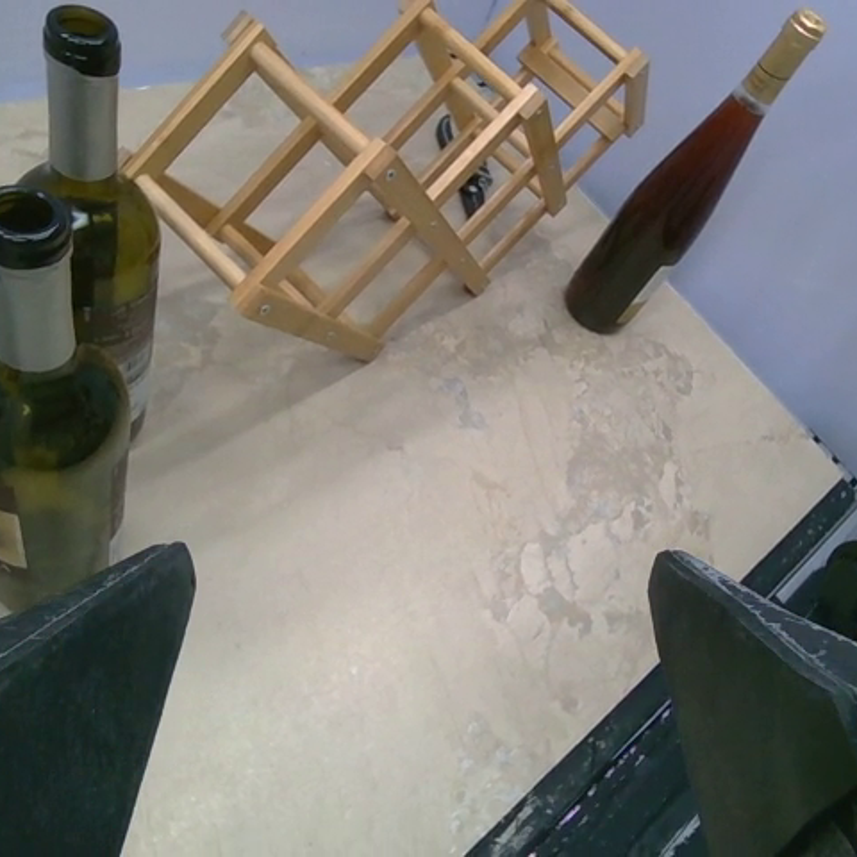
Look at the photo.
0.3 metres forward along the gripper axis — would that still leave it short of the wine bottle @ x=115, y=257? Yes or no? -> No.
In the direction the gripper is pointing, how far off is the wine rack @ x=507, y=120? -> Approximately 0.42 metres.
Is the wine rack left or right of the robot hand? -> Right.
